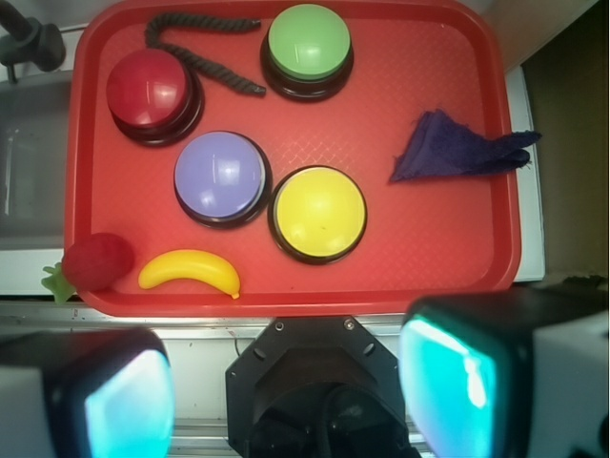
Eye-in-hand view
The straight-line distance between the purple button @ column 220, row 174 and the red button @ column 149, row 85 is 0.10 m.
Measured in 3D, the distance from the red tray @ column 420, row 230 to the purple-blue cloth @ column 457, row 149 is 0.08 m.
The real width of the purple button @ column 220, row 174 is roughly 0.08 m.
